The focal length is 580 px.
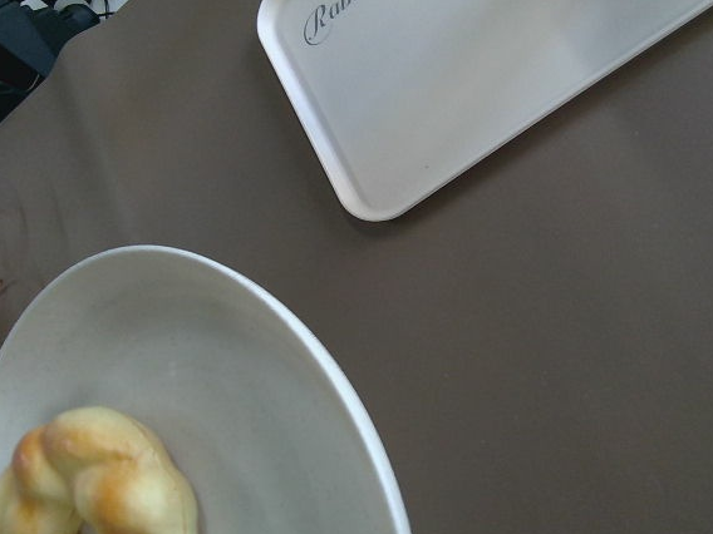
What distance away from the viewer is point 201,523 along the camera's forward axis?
201mm

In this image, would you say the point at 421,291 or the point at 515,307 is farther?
the point at 421,291

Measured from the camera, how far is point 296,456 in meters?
0.18

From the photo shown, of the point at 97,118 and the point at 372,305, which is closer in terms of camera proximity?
the point at 372,305

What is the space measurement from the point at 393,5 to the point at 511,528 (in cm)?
35.7

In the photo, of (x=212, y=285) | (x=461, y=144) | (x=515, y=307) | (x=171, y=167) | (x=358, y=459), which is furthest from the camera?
(x=171, y=167)

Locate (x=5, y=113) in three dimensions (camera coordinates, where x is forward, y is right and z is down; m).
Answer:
(0.653, -0.392, -0.172)

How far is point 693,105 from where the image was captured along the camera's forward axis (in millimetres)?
323

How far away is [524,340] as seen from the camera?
349 mm

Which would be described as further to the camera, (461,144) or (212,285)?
(461,144)

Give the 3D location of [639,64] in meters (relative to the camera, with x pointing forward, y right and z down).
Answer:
(0.339, 0.165, -0.118)

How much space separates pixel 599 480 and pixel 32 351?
0.955 feet

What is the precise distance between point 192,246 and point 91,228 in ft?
0.42

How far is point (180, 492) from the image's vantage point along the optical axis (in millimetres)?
197

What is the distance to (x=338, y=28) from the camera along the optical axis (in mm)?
438

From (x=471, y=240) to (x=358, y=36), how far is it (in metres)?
0.18

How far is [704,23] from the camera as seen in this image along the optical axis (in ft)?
1.07

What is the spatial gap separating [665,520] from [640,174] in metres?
0.19

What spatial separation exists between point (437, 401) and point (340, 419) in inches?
8.75

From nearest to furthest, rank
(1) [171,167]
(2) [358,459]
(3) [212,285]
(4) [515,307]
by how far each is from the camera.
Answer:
(2) [358,459] < (3) [212,285] < (4) [515,307] < (1) [171,167]

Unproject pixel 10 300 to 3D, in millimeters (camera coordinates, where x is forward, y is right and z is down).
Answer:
(585, -348, 34)

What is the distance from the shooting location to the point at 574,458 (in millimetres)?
328

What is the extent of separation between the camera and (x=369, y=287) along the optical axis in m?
0.40
